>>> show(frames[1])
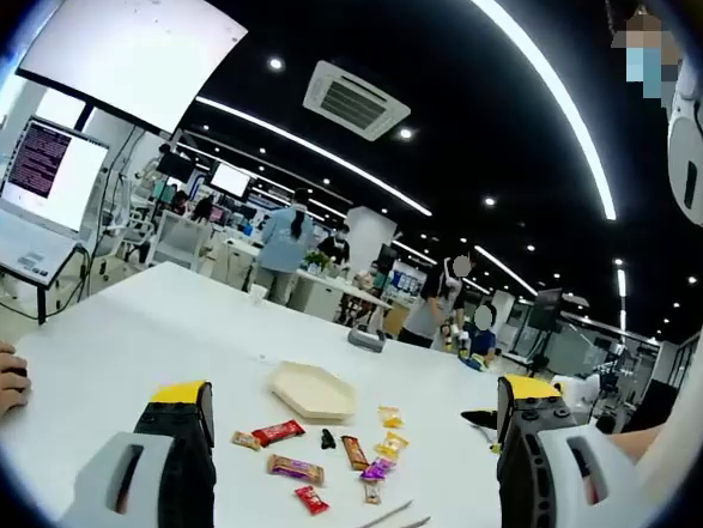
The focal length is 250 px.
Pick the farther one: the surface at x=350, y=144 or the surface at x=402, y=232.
the surface at x=402, y=232
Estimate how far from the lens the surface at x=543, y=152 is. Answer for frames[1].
1.78 metres
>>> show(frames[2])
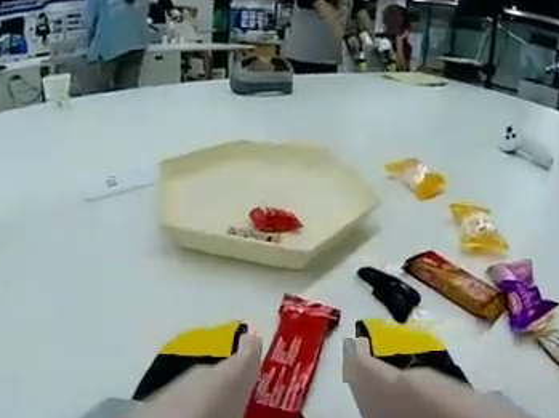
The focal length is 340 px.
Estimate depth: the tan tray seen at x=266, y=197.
0.34 metres
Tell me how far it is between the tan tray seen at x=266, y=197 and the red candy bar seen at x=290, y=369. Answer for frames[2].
0.20 metres
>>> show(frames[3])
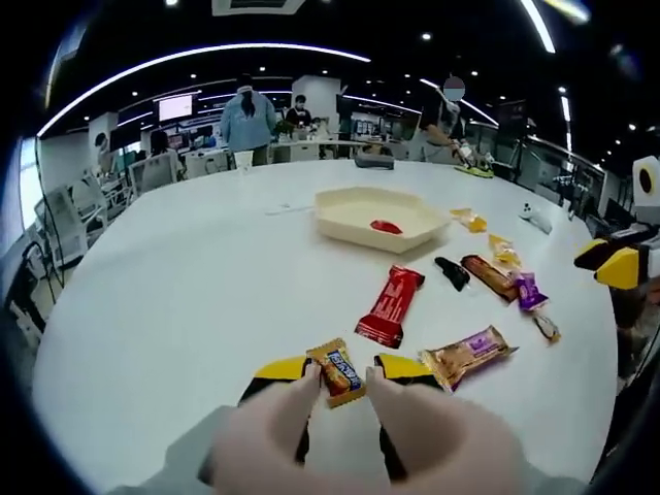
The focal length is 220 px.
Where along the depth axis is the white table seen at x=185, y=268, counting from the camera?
0.22 metres
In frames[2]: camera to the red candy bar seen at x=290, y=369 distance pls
0.16 metres
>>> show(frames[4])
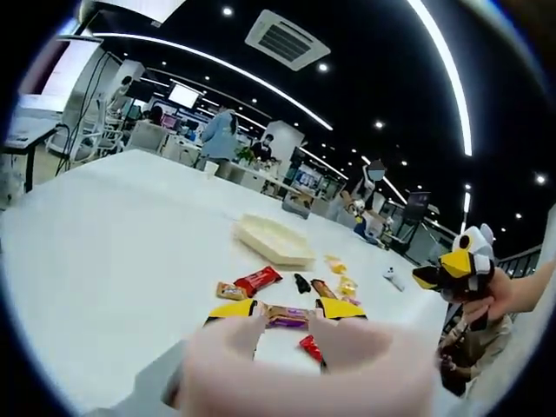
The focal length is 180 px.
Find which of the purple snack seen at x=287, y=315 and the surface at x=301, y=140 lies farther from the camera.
the surface at x=301, y=140
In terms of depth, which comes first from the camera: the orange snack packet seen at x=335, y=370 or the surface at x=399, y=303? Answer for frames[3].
the orange snack packet seen at x=335, y=370
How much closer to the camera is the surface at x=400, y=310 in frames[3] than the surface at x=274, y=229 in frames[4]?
0.38 metres
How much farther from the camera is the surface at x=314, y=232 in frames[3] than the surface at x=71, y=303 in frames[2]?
0.11 metres
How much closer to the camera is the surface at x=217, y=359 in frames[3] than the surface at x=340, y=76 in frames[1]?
1.59 metres
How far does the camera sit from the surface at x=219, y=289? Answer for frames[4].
0.22 metres
